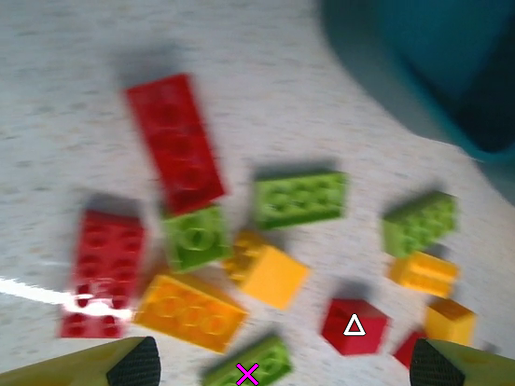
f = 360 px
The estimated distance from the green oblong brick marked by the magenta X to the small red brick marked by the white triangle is 0.084 meters.
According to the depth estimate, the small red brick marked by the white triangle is 0.261 meters from the camera.
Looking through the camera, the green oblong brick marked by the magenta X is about 0.253 meters away.
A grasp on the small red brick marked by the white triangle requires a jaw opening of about 0.048 meters.
